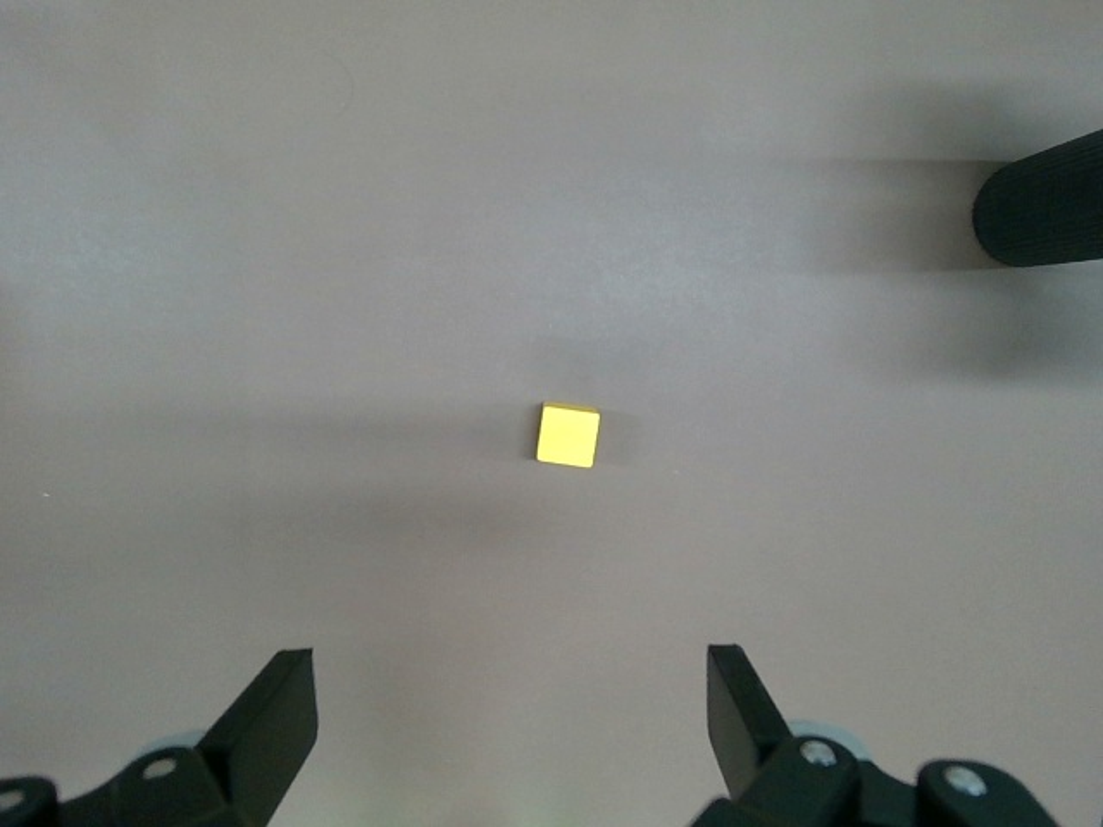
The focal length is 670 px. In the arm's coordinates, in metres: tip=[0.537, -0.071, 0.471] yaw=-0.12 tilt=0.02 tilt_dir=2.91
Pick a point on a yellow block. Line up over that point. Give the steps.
Yellow block: pixel (569, 426)
Going straight down, the gripper lands at: (550, 428)
Error right in the picture ≈ 0.017 m
Error up in the picture ≈ 0.002 m
Picture right, in the arm's axes = (cos(yaw), sin(yaw)) = (cos(-0.12), sin(-0.12)) = (0.993, -0.120)
Picture up, in the arm's axes = (-sin(yaw), cos(yaw)) = (0.120, 0.993)
Move = error right × picture right + error up × picture up = 0.017 × (0.993, -0.120) + 0.002 × (0.120, 0.993) = (0.017, 0.000) m
Target = tip + move = (0.537, -0.071) + (0.017, 0.000) = (0.554, -0.071) m
Distance to move = √(0.017² + 0.000²) = 0.017 m
Lined up to begin with (within 0.02 m)? 0.017 < 0.02, so yes
